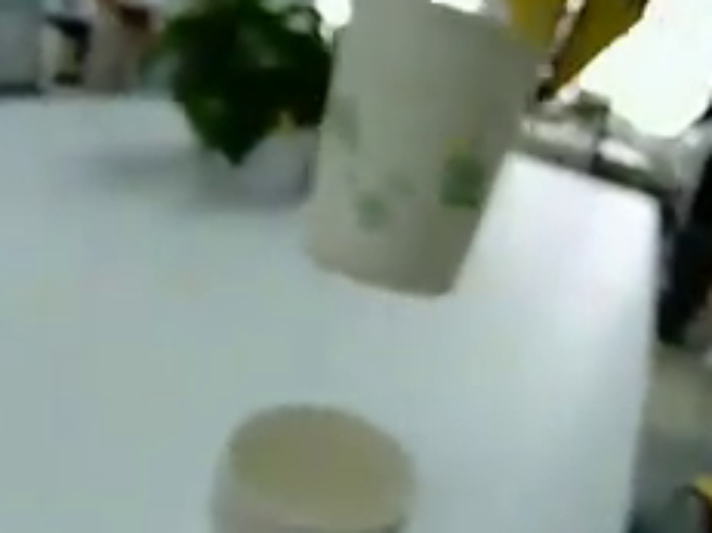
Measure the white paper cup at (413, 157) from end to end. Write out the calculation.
Actual span ≈ 8.2 cm
Edges: (381, 286), (451, 8)
Apparent span = √((451 - 381)² + (286 - 8)²) = 287 px
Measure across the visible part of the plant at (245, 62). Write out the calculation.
Actual span ≈ 22.3 cm
Edges: (175, 97), (322, 24)
Apparent span = √((322 - 175)² + (97 - 24)²) = 164 px
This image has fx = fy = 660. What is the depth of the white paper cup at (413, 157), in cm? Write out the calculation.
Distance from the camera = focal length × actual span / apparent span = 660 × 8.2 / 287 = 18.9 cm
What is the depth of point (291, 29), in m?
0.827
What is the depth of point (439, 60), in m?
0.171
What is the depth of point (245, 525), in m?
0.201
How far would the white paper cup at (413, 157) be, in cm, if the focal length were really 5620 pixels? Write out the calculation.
Distance from the camera = focal length × actual span / apparent span = 5620 × 8.2 / 287 = 160.6 cm
